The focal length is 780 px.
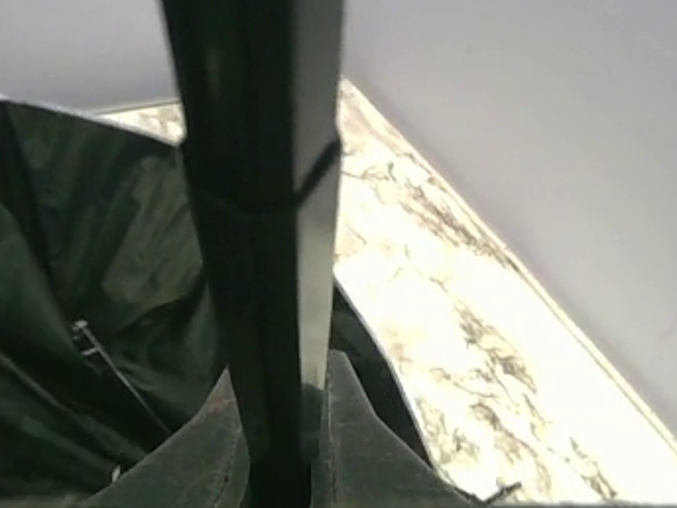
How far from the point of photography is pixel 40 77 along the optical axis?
76.2 centimetres

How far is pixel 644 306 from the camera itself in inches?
24.36

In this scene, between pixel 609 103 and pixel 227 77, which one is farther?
pixel 609 103

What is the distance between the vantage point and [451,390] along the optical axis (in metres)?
0.60

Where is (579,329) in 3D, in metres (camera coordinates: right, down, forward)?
(0.211, 0.067, 0.678)

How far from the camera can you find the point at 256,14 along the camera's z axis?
45 millimetres

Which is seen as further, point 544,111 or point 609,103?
point 544,111

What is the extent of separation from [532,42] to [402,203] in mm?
191

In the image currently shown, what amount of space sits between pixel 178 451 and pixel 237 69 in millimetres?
61

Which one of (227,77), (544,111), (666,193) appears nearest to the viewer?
(227,77)

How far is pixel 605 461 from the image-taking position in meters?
0.58

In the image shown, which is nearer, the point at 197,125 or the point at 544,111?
the point at 197,125

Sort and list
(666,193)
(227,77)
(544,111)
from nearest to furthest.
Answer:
(227,77) → (666,193) → (544,111)

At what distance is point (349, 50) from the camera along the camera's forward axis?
90.3 cm

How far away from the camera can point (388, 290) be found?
0.67 m

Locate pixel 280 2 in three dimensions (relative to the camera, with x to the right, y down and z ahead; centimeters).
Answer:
(-0.3, -1.4, 4.5)

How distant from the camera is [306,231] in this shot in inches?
2.42

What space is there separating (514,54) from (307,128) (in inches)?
26.18

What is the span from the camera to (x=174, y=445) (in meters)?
0.10

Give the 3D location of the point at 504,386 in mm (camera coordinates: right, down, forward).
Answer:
(132, 106, 615)

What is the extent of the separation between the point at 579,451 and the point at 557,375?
7.2 centimetres

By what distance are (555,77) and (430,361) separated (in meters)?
0.26
